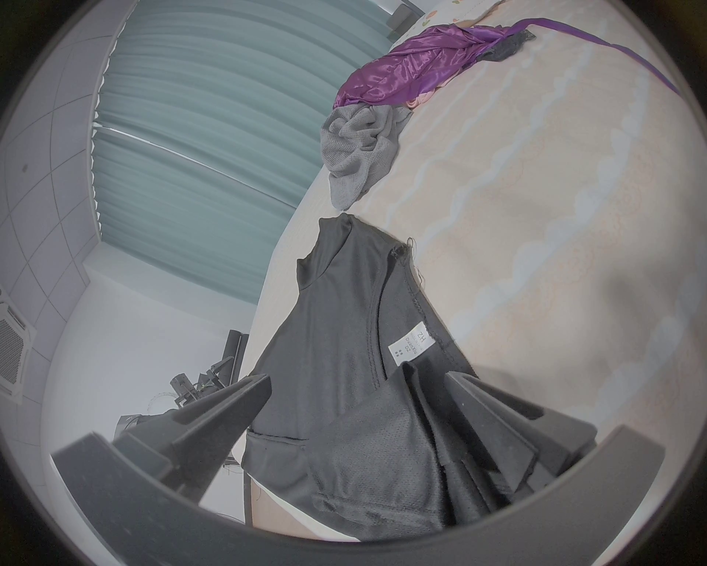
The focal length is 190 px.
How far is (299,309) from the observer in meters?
0.358

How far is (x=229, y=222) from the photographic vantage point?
5.476 feet

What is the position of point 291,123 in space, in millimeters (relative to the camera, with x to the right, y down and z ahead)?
(-460, -1175, 1113)

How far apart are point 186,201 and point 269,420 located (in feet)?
7.010

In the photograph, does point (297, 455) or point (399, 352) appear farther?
point (297, 455)

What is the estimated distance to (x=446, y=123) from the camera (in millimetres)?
184

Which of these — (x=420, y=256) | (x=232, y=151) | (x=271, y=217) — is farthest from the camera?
(x=271, y=217)

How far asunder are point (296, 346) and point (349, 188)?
0.286 meters

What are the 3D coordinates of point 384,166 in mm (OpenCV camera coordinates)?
(47, -175, 259)

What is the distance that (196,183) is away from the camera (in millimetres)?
1312

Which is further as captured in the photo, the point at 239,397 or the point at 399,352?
the point at 399,352

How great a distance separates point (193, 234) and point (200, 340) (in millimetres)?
1244

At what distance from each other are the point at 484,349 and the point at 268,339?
22.44 inches

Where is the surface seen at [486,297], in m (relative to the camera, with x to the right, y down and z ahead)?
(0.079, 0.009, 0.099)

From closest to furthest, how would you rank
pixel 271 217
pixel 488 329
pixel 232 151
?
pixel 488 329
pixel 232 151
pixel 271 217

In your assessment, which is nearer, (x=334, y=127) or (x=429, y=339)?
(x=429, y=339)

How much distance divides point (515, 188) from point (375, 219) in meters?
0.167

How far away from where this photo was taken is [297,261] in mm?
407

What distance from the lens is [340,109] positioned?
27.1 centimetres

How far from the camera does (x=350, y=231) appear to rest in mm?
285

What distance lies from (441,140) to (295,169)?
1531mm

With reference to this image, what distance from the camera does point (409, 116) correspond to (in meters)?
0.276

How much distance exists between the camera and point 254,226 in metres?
1.746
